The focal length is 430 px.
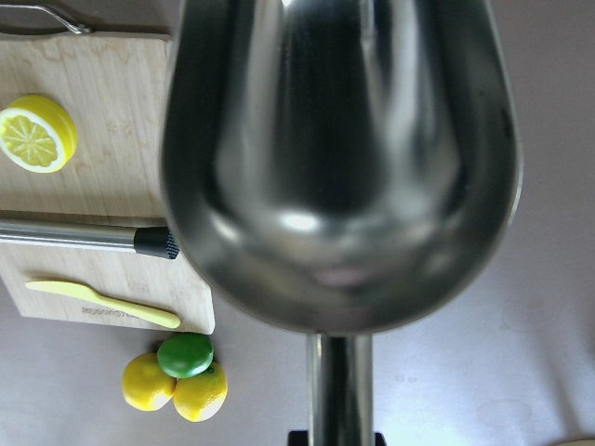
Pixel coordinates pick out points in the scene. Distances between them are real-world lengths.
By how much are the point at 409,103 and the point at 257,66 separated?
4.4 centimetres

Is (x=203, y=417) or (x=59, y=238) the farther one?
(x=203, y=417)

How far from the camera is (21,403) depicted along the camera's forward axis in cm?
67.7

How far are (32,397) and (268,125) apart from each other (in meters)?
0.741

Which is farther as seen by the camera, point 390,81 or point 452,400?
point 452,400

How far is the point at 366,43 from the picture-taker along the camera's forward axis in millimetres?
122

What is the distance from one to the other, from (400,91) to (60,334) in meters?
0.582

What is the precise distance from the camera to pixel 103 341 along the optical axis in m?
0.558

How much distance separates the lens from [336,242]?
0.371ft

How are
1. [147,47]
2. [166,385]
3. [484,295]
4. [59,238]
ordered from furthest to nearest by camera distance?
[166,385]
[484,295]
[59,238]
[147,47]

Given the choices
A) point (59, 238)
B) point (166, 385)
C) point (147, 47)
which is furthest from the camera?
point (166, 385)

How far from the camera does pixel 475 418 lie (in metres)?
0.573

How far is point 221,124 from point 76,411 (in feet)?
2.362

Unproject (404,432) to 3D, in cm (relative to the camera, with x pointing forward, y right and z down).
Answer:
(61.0, 15.1, 30.0)

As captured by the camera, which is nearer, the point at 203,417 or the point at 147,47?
the point at 147,47

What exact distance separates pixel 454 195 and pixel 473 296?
367 millimetres

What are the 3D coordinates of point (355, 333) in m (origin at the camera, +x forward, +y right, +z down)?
(0.108, 0.014, 0.028)

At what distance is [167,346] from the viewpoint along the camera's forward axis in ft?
1.643

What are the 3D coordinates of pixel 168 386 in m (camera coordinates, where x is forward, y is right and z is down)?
(0.525, -0.159, 0.202)

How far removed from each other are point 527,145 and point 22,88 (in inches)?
16.19

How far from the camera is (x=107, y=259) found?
0.446 m

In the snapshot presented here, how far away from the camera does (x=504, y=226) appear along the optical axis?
143 mm

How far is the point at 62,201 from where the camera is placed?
0.407 metres
